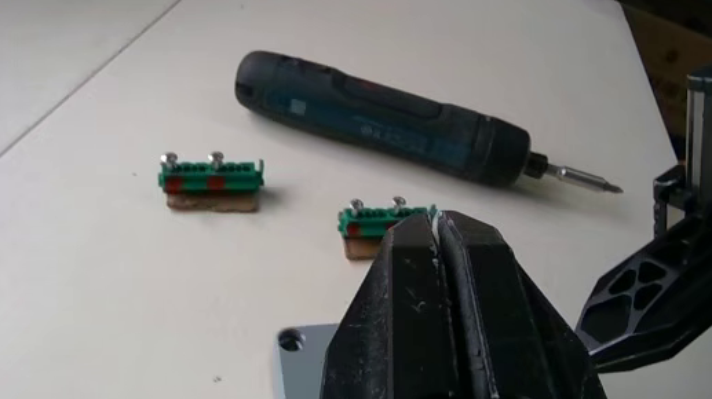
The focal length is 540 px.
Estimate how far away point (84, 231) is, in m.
0.240
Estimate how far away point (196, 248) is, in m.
0.248
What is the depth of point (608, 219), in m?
0.334
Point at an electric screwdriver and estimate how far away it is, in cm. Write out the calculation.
Position in the image: (397, 120)
Endpoints: (235, 74), (620, 191)
Size in pixels = √((620 − 235)² + (191 − 74)²) = 402 px
Real size ≈ 23.8 cm
Depth = focal length × real size / size in pixels = 540 × 23.8 / 402 = 32.0 cm
